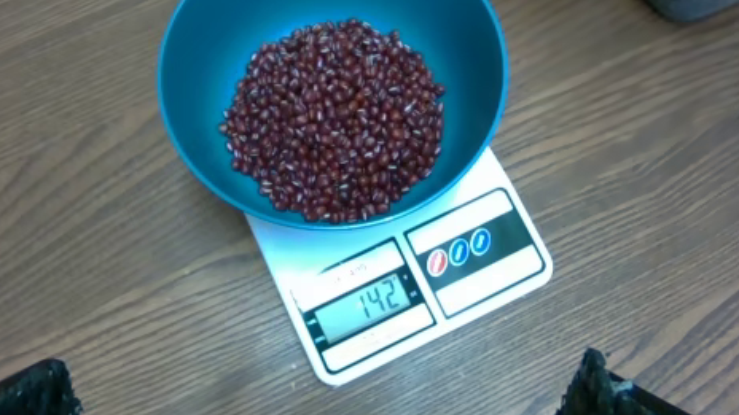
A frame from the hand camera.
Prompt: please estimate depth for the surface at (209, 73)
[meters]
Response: 0.284 meters.

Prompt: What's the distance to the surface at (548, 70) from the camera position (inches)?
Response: 14.4 inches.

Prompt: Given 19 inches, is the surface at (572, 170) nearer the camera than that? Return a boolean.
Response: True

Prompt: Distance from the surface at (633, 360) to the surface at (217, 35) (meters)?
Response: 0.302 meters.

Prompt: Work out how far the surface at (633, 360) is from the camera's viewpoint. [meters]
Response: 0.312 meters.

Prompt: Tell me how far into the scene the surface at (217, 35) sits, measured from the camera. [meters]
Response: 0.281 meters.

